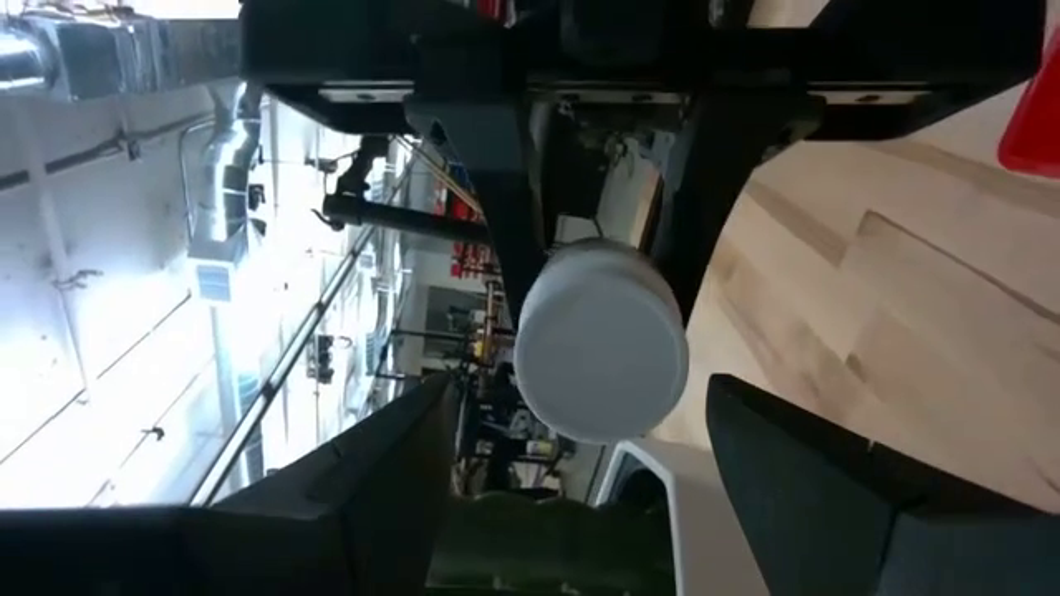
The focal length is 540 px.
Question: Is the white cap's width bigger than 0.02 m? (Y/N)
Answer: Y

